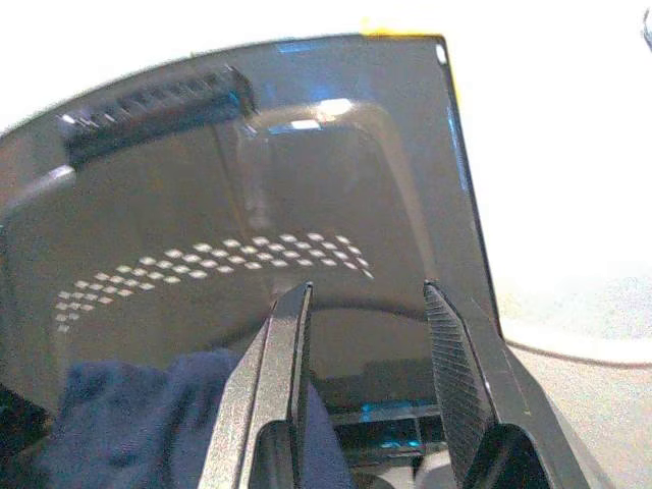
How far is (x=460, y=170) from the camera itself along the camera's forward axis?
28.6 centimetres

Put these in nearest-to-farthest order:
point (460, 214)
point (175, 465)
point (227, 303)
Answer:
point (175, 465) < point (460, 214) < point (227, 303)

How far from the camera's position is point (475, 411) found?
7.2 cm

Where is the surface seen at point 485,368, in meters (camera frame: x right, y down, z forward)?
(0.029, 0.023, 0.074)

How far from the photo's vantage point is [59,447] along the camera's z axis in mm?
204

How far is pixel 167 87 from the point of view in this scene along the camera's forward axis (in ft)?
1.03

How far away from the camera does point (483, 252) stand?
285 millimetres

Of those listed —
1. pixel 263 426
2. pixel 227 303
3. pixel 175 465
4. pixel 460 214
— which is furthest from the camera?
pixel 227 303

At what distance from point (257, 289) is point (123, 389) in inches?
5.00

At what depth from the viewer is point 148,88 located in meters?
0.32

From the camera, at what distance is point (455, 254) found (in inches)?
11.41

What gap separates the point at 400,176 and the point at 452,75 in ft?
0.26

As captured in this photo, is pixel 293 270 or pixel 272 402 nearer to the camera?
pixel 272 402

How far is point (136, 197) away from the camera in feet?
1.09

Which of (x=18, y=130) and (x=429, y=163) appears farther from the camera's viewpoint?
(x=18, y=130)

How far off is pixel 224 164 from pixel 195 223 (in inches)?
2.10

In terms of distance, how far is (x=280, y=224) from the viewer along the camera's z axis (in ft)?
1.03

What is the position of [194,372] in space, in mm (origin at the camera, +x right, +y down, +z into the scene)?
(-70, 70, 217)

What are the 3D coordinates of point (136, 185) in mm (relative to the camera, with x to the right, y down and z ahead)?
(-155, -44, 332)

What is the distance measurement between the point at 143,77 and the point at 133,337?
0.701 ft

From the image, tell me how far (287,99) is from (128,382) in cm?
21.3

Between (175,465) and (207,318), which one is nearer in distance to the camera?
(175,465)

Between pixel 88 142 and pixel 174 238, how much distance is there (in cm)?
10.7
